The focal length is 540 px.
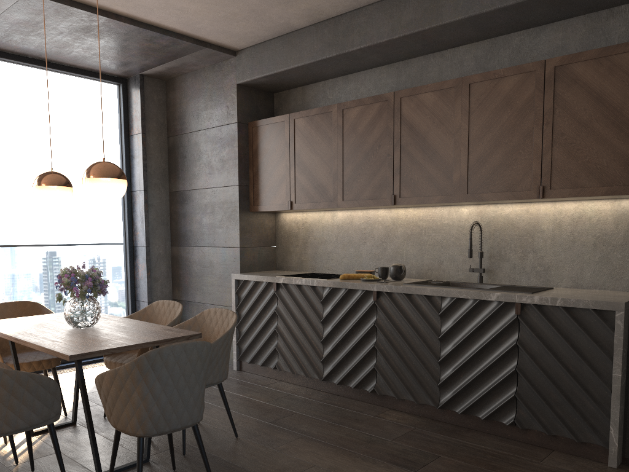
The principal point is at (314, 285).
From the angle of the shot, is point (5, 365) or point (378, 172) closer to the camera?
point (5, 365)

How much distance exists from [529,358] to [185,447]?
2226 mm

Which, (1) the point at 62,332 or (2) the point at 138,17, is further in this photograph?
(2) the point at 138,17

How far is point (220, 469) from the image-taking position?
10.2 feet

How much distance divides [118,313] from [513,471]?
14.6ft

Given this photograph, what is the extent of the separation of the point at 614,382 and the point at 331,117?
294 centimetres

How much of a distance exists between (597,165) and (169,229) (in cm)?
437

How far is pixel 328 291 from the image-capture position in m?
4.43

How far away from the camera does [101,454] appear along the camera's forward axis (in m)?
3.33

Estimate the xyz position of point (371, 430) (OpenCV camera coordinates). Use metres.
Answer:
(0.39, 0.99, 3.70)

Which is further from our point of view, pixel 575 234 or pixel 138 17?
pixel 138 17

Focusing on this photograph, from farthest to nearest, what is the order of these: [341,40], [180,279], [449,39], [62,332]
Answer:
[180,279] > [341,40] > [449,39] > [62,332]

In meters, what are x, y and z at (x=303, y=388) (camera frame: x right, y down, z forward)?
(-0.10, 0.89, 4.72)

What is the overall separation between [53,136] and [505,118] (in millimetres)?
4241

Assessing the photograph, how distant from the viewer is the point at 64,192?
137 inches

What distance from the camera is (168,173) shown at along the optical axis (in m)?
6.03

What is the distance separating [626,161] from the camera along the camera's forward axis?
3.15 meters

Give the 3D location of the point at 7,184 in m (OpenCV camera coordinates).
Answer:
(-2.87, -0.95, 5.07)

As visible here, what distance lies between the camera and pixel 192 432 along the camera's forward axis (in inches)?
145

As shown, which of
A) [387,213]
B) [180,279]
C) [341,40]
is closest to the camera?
[341,40]

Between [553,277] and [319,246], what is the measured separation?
221 centimetres

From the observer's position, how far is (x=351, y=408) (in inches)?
164

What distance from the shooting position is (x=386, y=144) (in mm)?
4253
